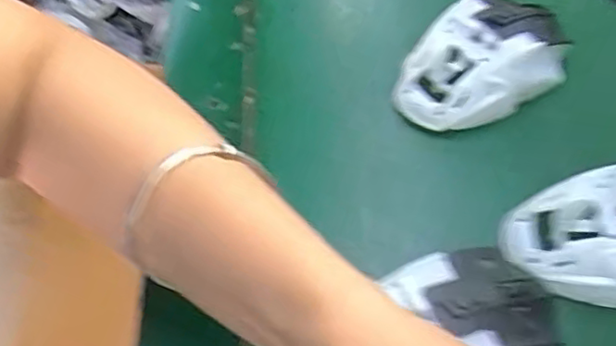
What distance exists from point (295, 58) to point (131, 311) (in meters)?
0.651

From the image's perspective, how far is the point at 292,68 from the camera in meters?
0.606

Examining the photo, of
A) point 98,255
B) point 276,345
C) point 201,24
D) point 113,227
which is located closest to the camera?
point 276,345

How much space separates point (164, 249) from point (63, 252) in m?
0.896

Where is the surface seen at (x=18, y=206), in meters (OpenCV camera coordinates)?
(-0.447, 0.053, 1.062)

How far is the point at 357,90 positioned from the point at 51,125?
37.0 cm

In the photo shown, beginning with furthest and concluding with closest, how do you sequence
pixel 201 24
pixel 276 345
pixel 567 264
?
1. pixel 201 24
2. pixel 567 264
3. pixel 276 345

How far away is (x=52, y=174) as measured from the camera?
285 millimetres

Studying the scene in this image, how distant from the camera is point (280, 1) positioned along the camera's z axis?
552 millimetres

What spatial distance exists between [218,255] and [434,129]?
184 mm

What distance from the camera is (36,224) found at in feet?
3.517

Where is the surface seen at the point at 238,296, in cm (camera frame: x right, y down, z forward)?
(-2.4, 4.3, 23.6)

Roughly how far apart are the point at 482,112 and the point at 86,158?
0.211 metres

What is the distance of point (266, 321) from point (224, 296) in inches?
0.84

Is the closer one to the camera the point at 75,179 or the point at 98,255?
the point at 75,179

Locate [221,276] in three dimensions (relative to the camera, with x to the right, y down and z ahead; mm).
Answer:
(-30, 37, 239)

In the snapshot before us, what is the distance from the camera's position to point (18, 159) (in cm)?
28.9

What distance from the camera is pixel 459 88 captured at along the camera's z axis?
0.370 m

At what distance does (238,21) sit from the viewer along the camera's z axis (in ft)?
1.426

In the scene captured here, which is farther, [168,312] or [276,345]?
[168,312]

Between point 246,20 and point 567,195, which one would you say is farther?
point 246,20

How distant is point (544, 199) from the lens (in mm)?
323

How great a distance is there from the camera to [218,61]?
1.369 feet
